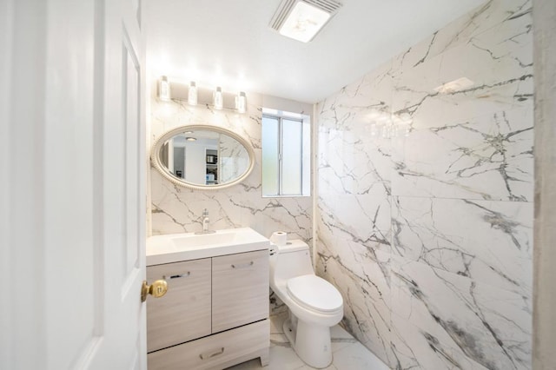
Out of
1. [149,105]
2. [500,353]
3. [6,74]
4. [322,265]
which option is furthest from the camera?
[322,265]

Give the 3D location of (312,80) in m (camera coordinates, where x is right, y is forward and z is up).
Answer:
(0.30, 1.79, 0.91)

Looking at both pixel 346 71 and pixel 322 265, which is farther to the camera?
pixel 322 265

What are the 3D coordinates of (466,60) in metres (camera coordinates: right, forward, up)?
(1.00, 1.10, 0.66)

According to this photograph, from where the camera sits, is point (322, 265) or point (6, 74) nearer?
point (6, 74)

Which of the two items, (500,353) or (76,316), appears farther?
(500,353)

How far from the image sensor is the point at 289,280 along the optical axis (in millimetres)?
1741

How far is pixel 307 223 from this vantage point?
226cm

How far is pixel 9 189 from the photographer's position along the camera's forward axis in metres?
0.21

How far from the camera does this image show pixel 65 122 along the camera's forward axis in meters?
0.30

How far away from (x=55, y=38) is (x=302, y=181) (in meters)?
2.20

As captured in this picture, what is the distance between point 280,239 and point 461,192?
1357mm

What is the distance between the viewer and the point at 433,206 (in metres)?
1.24

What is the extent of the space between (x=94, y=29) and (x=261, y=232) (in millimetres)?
1826

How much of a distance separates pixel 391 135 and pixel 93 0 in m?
1.59

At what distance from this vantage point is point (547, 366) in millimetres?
658

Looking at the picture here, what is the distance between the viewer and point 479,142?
3.45 ft

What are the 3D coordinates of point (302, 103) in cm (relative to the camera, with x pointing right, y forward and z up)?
(27, 225, 89)

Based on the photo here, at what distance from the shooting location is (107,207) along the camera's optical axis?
429mm

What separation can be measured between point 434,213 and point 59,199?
1568 millimetres

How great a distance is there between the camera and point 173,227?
171 centimetres

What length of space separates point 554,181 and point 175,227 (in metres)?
2.06

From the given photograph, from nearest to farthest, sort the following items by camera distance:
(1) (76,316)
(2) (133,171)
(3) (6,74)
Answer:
(3) (6,74) < (1) (76,316) < (2) (133,171)
